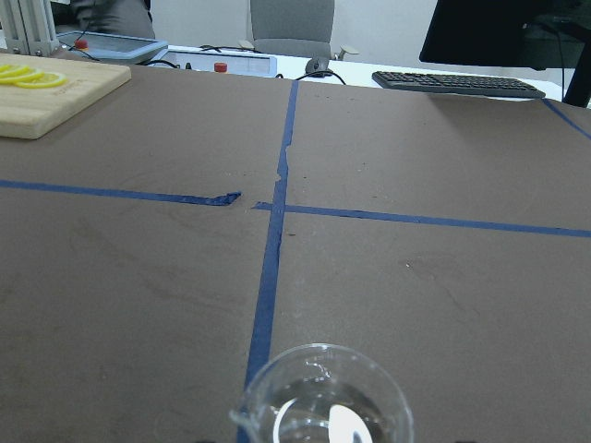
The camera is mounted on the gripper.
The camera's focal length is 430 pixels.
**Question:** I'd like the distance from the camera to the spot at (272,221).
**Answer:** roughly 327 millimeters

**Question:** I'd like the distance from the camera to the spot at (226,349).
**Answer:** roughly 220 millimeters

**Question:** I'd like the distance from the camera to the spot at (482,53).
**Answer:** roughly 738 millimeters

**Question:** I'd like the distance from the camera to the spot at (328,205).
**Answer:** roughly 354 millimeters

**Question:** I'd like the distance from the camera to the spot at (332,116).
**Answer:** roughly 549 millimeters

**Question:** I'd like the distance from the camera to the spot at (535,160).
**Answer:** roughly 485 millimeters

